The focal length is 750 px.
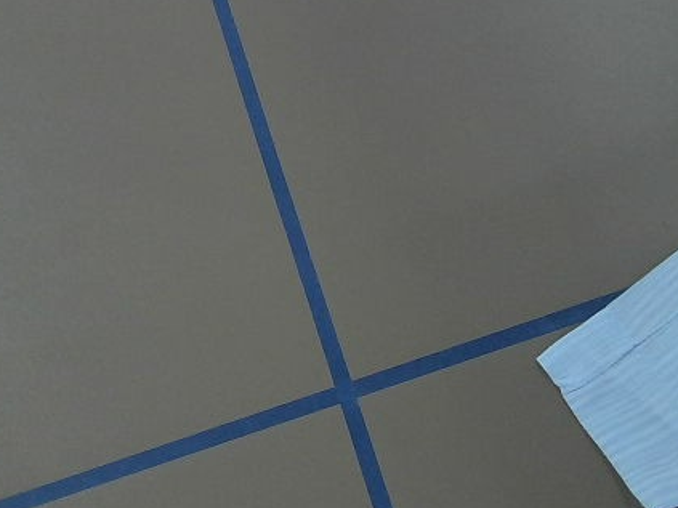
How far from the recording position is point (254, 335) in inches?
17.17

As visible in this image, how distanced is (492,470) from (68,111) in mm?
349

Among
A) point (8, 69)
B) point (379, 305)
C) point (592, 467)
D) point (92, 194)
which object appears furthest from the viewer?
point (8, 69)

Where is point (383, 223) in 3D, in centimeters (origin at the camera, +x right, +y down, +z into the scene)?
(2.7, -1.8, 44.9)

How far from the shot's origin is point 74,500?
417 millimetres

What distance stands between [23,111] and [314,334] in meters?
0.251

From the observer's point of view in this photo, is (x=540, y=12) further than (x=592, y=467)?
Yes

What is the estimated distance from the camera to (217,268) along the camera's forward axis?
0.451 meters

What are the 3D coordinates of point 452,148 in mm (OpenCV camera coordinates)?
(70, -65, 459)

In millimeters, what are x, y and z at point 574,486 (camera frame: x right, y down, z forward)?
(125, 123, 395)

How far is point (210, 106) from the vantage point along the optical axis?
1.589 ft

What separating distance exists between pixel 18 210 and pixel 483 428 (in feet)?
1.039

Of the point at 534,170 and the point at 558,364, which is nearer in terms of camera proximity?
the point at 558,364

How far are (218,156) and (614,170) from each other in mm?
242

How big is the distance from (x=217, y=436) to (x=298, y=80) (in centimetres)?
22.8

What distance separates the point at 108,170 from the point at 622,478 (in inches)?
13.92

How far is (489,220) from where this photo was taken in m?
0.443

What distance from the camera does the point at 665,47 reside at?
465 millimetres

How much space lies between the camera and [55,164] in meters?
0.483

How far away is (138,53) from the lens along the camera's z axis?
0.502 meters

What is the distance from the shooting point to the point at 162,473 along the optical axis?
0.417 metres

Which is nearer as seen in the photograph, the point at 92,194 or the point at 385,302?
the point at 385,302

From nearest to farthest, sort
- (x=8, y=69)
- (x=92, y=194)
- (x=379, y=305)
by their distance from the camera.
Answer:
(x=379, y=305), (x=92, y=194), (x=8, y=69)
